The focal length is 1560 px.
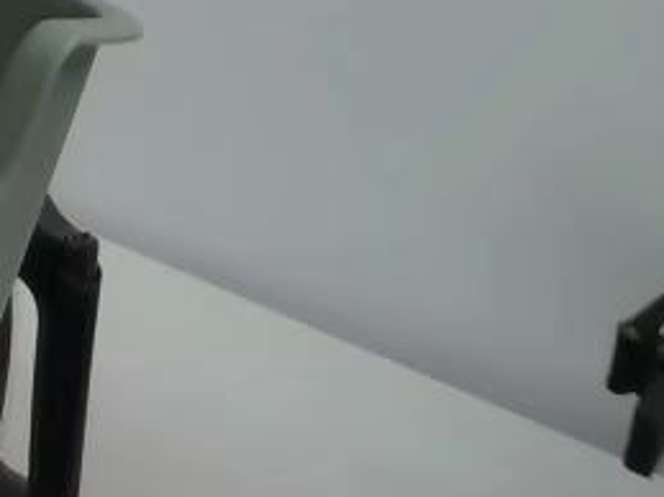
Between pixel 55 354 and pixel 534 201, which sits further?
pixel 534 201

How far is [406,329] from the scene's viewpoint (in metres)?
0.92

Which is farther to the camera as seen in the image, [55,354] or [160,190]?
[160,190]

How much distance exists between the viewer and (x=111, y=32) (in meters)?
0.32

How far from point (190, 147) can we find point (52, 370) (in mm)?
460

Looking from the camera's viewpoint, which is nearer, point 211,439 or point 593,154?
point 211,439

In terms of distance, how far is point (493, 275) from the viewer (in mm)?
904

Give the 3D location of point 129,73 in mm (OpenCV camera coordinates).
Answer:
(-122, -106, 938)

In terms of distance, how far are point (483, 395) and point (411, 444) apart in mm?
150

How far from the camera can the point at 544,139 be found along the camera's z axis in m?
0.88

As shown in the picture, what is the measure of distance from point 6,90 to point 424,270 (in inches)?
24.86

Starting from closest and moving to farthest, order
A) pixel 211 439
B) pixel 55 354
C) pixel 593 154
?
pixel 55 354 → pixel 211 439 → pixel 593 154

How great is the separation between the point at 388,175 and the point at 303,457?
0.25 m

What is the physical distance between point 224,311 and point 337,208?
92 millimetres

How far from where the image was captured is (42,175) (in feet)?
1.08

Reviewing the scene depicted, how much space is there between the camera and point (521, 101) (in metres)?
0.88

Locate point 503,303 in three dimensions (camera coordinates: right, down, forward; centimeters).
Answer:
(10.0, 3.2, 90.6)

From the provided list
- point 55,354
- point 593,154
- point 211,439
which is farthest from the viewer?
point 593,154

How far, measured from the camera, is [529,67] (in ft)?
2.88

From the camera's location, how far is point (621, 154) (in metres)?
0.87

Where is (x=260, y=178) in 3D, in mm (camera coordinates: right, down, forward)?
(-43, -42, 929)

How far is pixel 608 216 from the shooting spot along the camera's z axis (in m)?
0.88

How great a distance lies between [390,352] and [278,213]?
0.11 metres
